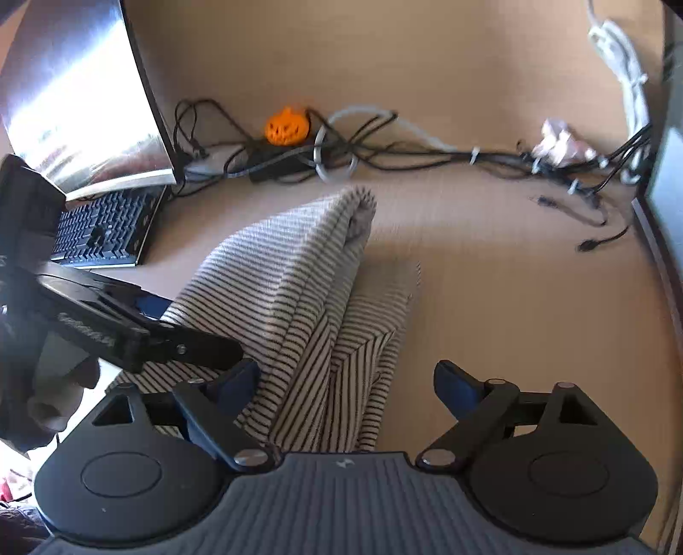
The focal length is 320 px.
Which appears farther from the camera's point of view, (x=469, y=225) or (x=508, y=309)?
(x=469, y=225)

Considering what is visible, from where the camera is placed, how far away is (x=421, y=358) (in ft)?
0.687

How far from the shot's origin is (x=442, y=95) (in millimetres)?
297

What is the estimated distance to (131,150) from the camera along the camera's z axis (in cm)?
27.1

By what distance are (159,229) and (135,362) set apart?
1.188 ft

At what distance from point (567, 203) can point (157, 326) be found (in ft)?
1.162

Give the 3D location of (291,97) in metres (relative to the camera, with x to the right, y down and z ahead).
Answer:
(-0.070, -0.255, 0.360)

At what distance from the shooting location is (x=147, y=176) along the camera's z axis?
0.290m

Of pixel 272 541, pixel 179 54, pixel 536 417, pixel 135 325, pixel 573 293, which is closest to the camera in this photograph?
pixel 272 541

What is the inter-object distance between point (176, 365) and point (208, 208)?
31.0cm

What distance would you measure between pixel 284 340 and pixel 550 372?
17.2 centimetres

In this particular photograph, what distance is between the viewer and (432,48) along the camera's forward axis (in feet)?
0.840

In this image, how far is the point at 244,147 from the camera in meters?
0.424

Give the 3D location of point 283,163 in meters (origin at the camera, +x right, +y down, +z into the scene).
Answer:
(-0.078, -0.161, 0.377)

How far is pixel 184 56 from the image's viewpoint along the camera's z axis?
338 millimetres

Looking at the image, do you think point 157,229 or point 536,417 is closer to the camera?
point 536,417

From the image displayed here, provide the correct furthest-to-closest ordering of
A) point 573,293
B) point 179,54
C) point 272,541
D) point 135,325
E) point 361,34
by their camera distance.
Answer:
point 179,54 > point 361,34 > point 573,293 > point 135,325 > point 272,541

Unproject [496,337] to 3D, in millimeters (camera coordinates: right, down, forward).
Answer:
(106, 32, 205)

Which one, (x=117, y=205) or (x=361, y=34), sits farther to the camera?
(x=117, y=205)

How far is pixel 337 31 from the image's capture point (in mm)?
270

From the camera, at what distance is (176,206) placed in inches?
16.75

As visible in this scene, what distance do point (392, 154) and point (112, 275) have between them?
40.7 centimetres

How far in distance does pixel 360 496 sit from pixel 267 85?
45.2cm
